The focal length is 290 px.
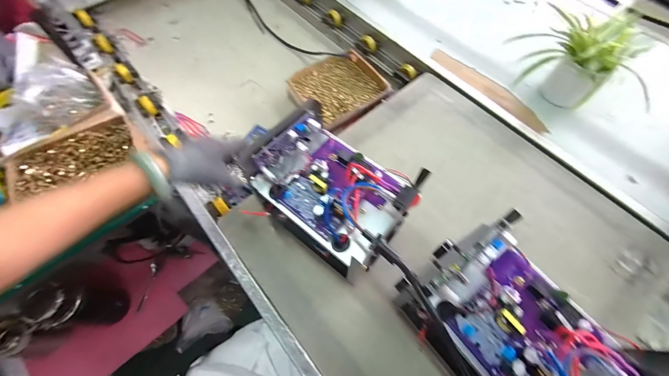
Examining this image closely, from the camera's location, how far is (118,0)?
89.9 centimetres

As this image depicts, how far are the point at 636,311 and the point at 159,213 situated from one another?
871mm

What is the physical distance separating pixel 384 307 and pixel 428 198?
0.693 feet

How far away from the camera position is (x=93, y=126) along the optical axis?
0.578m

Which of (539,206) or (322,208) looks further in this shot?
(539,206)

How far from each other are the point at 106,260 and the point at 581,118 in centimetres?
121.0

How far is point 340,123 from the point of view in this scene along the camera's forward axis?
683 millimetres

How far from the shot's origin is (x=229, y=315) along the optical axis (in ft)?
3.787

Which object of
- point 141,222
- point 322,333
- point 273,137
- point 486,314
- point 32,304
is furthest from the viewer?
point 141,222

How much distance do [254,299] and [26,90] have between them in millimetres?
595

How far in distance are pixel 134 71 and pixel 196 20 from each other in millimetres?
281

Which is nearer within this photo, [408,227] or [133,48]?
[408,227]

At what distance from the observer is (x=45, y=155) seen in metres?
0.545

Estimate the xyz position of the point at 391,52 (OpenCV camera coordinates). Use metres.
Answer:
(0.150, -0.359, 0.765)

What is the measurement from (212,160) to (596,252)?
668mm

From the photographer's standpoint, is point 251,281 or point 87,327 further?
point 87,327

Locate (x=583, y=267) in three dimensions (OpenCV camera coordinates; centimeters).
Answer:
(43.8, 14.0, 50.7)

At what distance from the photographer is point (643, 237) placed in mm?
512

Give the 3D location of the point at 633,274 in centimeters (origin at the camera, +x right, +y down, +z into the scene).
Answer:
(50.2, 14.5, 48.5)

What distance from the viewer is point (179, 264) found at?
87.4 centimetres

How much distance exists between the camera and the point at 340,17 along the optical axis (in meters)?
0.832

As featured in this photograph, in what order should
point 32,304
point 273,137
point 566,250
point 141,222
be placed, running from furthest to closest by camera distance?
point 141,222
point 32,304
point 566,250
point 273,137

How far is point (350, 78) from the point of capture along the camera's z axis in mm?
766
